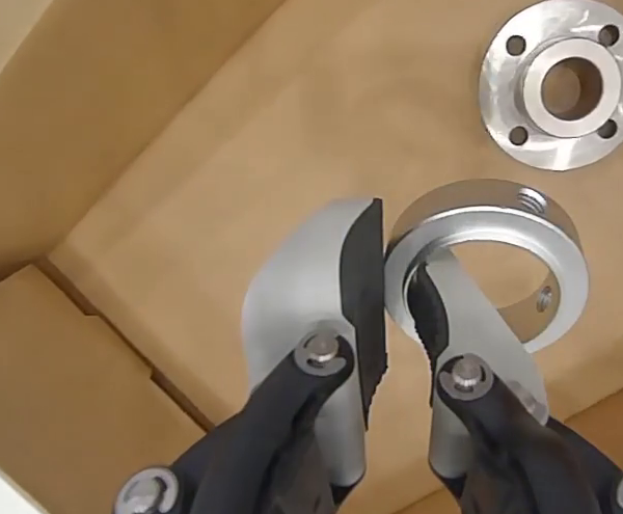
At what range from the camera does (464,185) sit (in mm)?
119

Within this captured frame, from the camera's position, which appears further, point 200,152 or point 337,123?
point 200,152

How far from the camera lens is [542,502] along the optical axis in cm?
6.4

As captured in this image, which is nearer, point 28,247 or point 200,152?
point 200,152

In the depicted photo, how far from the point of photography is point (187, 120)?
8.08 inches

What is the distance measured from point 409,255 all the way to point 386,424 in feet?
0.429

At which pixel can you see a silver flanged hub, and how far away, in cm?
[565,81], 15.6 cm

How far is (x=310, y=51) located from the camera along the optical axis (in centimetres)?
18.2

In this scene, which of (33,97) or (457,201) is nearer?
(457,201)

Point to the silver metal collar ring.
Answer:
(500,232)

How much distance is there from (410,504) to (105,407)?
147 millimetres

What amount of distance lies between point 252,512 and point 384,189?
14.0cm

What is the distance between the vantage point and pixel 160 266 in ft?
0.760

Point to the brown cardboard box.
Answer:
(165, 3)

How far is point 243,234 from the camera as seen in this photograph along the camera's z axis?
0.703ft

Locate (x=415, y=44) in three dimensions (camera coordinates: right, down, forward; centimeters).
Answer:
(3.6, -7.5, 17.0)

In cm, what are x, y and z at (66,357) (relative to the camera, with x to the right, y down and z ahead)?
(-10.4, 4.3, 23.0)

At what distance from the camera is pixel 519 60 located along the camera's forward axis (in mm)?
154

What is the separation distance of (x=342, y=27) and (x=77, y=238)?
0.150 meters

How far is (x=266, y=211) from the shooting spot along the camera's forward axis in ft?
0.682
